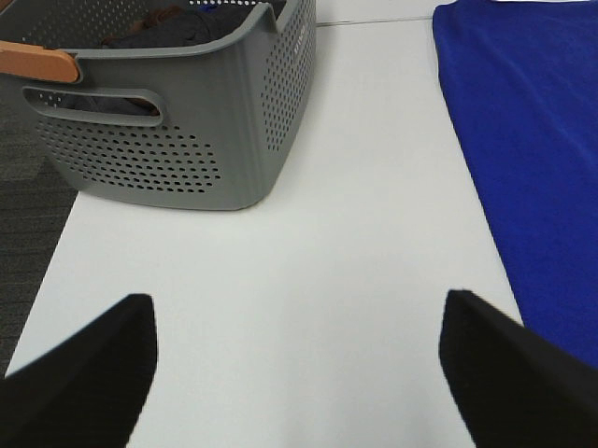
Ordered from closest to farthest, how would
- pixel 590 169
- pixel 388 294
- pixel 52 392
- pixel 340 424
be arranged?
pixel 52 392, pixel 340 424, pixel 388 294, pixel 590 169

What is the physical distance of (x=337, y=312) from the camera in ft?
1.29

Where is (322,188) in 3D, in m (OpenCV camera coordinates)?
(0.027, -0.017, 0.487)

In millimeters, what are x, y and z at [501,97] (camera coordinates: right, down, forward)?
(245, -128, 559)

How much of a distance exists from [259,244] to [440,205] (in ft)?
0.60

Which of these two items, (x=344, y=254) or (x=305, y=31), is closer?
(x=344, y=254)

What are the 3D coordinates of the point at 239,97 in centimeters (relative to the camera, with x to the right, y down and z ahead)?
(-4.5, -8.3, 36.2)

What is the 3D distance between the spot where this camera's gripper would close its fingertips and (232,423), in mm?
262

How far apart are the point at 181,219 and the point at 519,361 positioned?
0.42 metres

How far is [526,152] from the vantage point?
497 mm

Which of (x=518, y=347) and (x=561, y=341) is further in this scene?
(x=561, y=341)

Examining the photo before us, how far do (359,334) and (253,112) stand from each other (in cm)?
20.4

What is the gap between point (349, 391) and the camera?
351mm

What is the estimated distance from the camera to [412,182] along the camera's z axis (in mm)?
483

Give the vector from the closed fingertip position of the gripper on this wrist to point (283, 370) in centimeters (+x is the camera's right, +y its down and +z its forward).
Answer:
(-1.1, 10.0, 24.5)

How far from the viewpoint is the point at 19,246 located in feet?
4.42

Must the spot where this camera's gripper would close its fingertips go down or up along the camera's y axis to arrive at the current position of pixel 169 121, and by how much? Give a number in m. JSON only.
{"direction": "up", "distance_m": 0.098}

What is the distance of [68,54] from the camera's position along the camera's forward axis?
0.33 metres

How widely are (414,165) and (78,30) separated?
407 millimetres

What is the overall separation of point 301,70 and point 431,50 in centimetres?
22.8

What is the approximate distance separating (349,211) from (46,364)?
1.294 ft

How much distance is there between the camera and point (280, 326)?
0.39 metres

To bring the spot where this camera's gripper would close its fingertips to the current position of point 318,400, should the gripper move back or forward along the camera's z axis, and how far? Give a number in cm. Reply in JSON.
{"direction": "forward", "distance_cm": 22.8}

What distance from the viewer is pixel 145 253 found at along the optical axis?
44.9 centimetres

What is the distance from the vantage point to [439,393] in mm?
346

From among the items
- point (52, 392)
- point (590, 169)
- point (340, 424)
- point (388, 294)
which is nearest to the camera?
point (52, 392)

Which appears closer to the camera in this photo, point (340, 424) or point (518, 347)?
point (518, 347)
